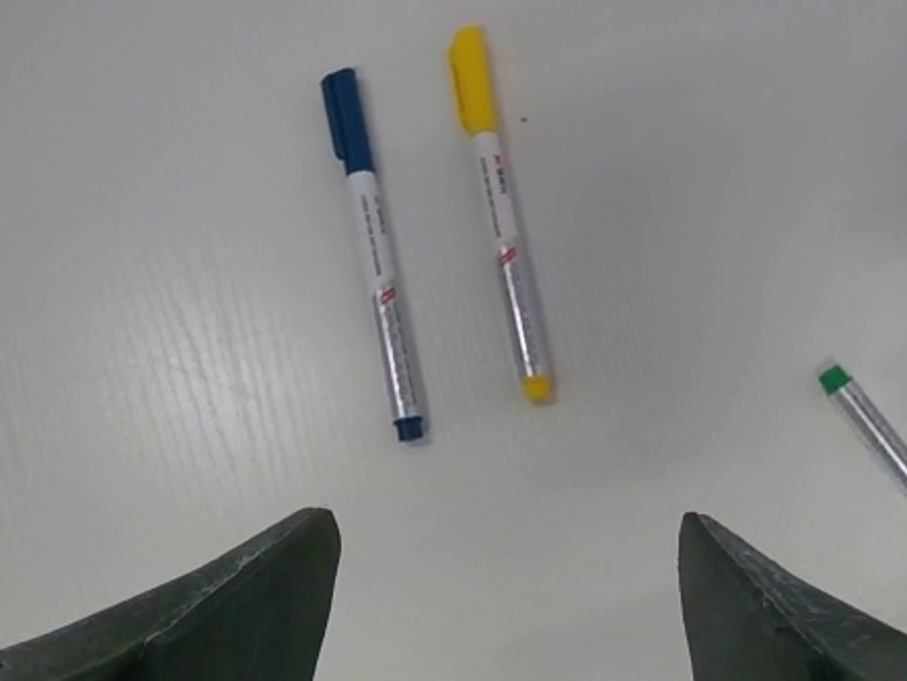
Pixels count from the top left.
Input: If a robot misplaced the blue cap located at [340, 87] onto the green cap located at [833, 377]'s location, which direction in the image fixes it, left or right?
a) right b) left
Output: b)
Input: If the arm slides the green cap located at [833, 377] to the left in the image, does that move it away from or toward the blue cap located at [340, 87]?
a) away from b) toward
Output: b)
